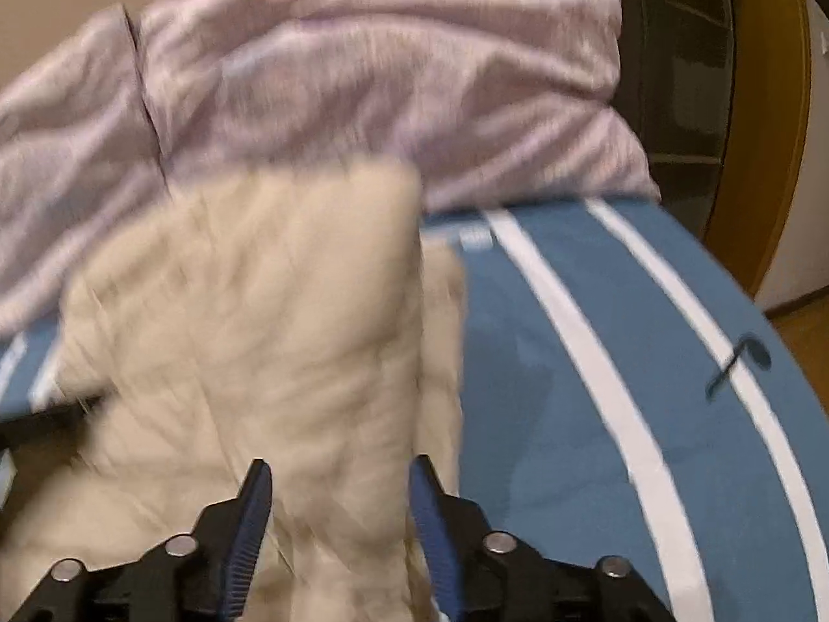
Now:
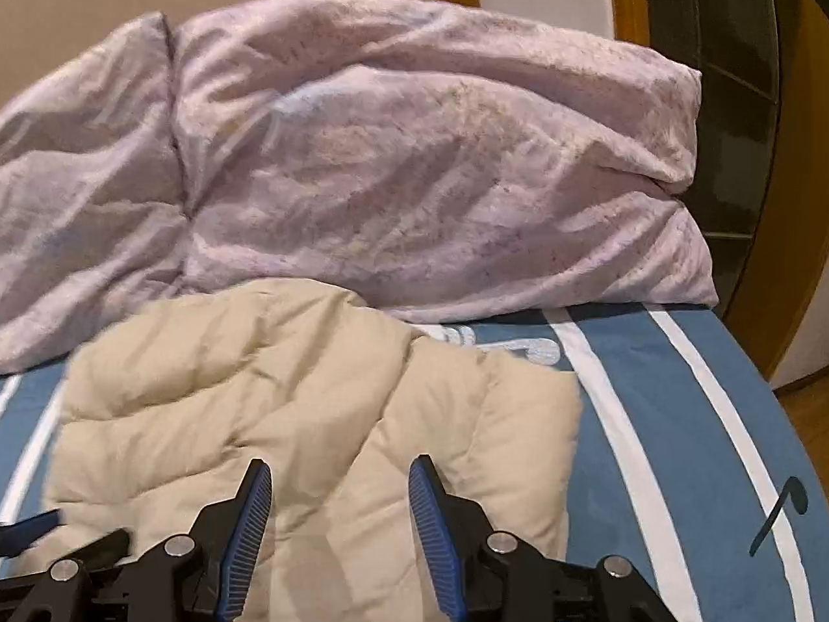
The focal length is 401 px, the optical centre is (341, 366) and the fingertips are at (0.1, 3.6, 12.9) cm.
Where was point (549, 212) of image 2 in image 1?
[462, 120]
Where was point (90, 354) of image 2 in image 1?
[85, 276]
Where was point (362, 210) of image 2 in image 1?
[302, 137]
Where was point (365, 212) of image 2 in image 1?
[305, 138]
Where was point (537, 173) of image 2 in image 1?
[446, 89]
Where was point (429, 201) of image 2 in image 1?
[356, 122]
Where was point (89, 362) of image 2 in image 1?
[85, 281]
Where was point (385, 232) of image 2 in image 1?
[324, 153]
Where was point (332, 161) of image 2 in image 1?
[273, 104]
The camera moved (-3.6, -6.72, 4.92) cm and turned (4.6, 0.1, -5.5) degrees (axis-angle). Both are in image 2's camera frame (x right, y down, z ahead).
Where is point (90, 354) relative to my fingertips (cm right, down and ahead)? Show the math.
In image 1: (85, 276)
Lens distortion: too large to triangulate
Estimated depth ≈ 20.2 cm
Right of the camera ≈ -14.7 cm
Down from the camera ≈ -0.7 cm
From the fingertips = (right, down, depth) - fingertips = (-14.7, -0.7, 20.2) - (0.1, 3.6, 12.9) = (-14.8, -4.3, 7.3) cm
Between the fingers? no
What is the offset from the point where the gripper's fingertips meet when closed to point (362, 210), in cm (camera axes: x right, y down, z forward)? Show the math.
In image 1: (302, 137)
Lens distortion: too large to triangulate
Estimated depth ≈ 30.9 cm
Right of the camera ≈ 1.7 cm
Down from the camera ≈ -12.7 cm
From the fingertips = (right, down, depth) - fingertips = (1.7, -12.7, 30.9) - (0.1, 3.6, 12.9) = (1.6, -16.3, 18.0) cm
Between the fingers? no
